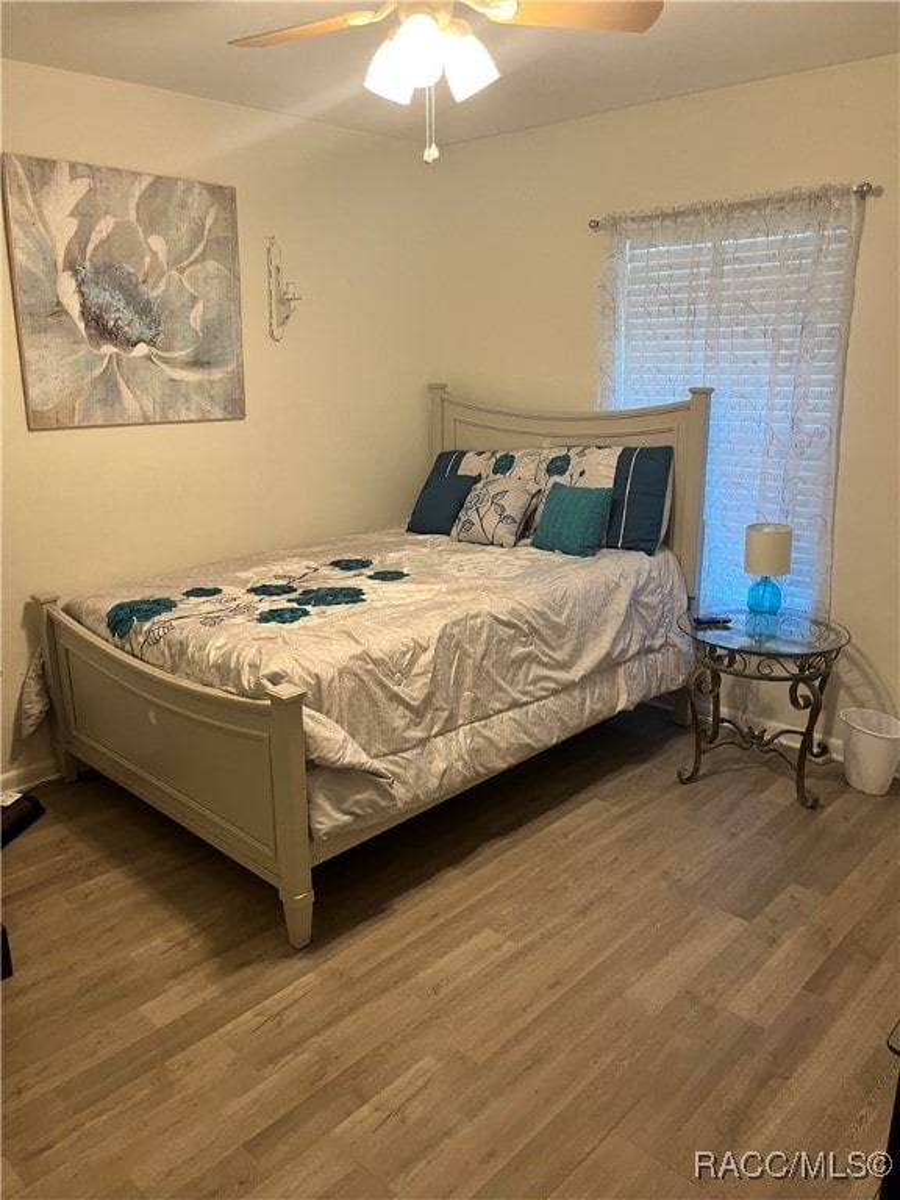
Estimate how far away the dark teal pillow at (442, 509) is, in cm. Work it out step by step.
Opposite edges: (455, 474), (422, 535)
True size ≈ 31.3 cm
Size in the image = √((455 − 422)² + (535 − 474)²) = 69 px
Focal length ≈ 890 px
Depth = focal length × true size / size in the image = 890 × 31.3 / 69 = 403.7 cm
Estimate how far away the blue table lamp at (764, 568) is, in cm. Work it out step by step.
Opposite edges: (769, 522), (765, 615)
True size ≈ 33.1 cm
Size in the image = √((769 − 765)² + (615 − 522)²) = 93 px
Depth = focal length × true size / size in the image = 890 × 33.1 / 93 = 316.8 cm
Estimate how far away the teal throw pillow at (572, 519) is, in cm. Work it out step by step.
Opposite edges: (578, 485), (564, 554)
True size ≈ 27.9 cm
Size in the image = √((578 − 564)² + (554 − 485)²) = 70 px
Depth = focal length × true size / size in the image = 890 × 27.9 / 70 = 354.7 cm
